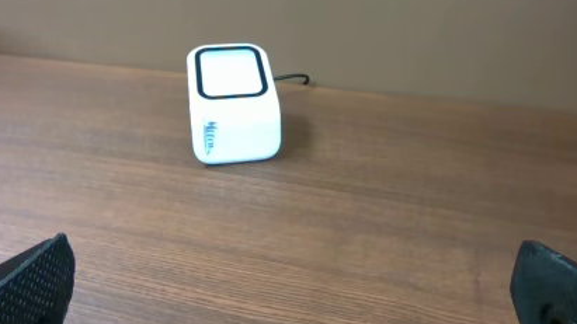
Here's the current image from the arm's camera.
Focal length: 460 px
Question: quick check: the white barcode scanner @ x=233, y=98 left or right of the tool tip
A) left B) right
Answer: A) left

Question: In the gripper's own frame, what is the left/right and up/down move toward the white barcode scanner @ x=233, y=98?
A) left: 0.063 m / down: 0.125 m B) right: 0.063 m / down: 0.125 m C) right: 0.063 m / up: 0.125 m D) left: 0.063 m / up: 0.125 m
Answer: A) left: 0.063 m / down: 0.125 m

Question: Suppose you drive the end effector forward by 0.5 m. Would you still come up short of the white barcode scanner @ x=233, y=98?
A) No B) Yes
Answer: A) No

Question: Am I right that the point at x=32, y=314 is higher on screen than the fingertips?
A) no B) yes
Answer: A) no

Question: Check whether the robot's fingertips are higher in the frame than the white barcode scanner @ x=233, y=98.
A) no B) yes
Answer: A) no

